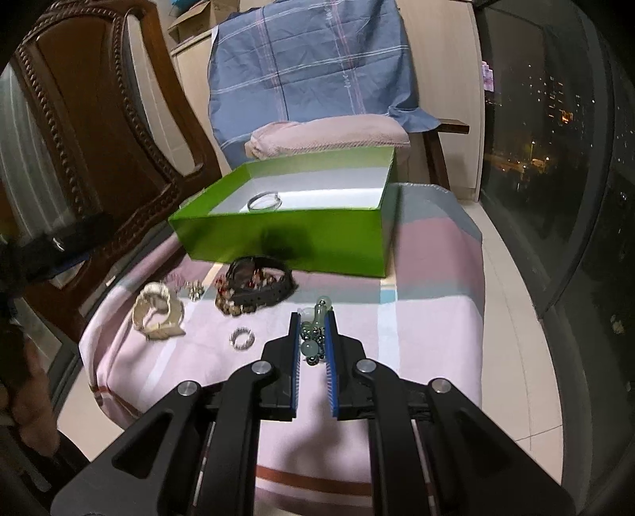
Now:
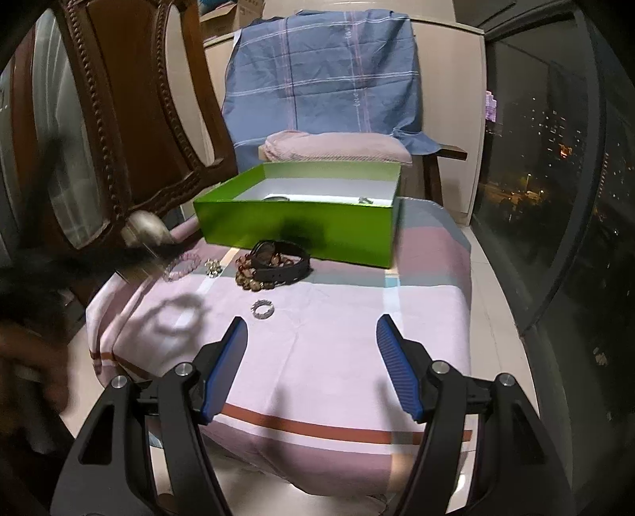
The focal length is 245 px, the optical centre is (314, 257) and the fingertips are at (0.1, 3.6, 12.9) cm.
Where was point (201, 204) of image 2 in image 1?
[177, 221]
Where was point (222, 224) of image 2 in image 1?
[203, 239]
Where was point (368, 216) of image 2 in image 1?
[354, 220]
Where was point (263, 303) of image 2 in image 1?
[243, 332]
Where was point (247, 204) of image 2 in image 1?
[224, 217]
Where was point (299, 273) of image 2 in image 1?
[280, 293]
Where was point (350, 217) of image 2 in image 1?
[335, 223]
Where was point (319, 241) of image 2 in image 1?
[305, 251]
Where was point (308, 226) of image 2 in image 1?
[292, 236]
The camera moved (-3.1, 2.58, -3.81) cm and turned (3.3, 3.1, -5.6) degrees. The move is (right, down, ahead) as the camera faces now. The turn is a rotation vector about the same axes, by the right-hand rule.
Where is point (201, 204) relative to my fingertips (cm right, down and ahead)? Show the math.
Same point in image 1: (177, 221)
Lens distortion: too large to triangulate
Depth ≈ 31.1 cm
Right of the camera ≈ -15.8 cm
Down from the camera ≈ -7.5 cm
Offset = (right, down, depth) − fingertips = (-15.8, -7.5, 31.1) − (0.1, 3.6, 12.9) = (-15.9, -11.1, 18.2) cm
Between the fingers? no
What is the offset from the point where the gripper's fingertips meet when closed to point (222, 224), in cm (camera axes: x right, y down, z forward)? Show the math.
Same point in image 1: (203, 239)
Lens distortion: too large to triangulate
Depth ≈ 31.7 cm
Right of the camera ≈ -12.6 cm
Down from the camera ≈ -4.6 cm
Offset = (right, down, depth) − fingertips = (-12.6, -4.6, 31.7) − (0.1, 3.6, 12.9) = (-12.7, -8.2, 18.8) cm
Between the fingers? no
